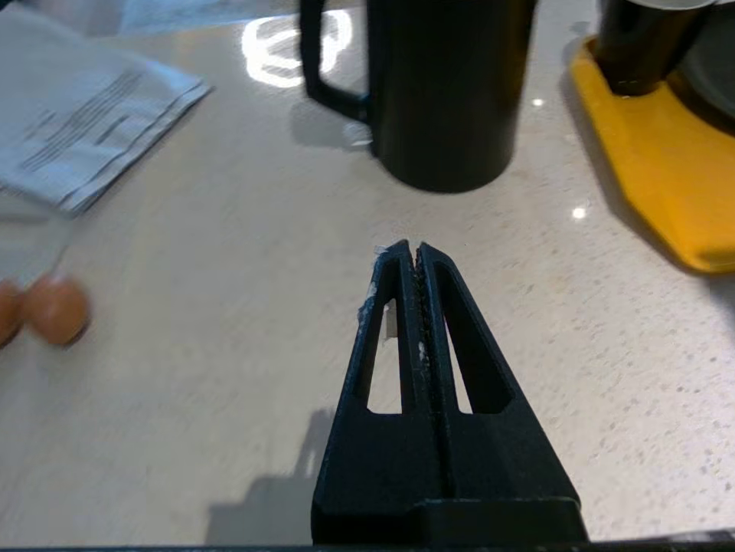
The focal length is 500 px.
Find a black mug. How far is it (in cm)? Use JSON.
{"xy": [446, 44], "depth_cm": 33.0}
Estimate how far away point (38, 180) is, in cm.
46.3
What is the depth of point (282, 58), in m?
0.560
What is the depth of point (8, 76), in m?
0.552
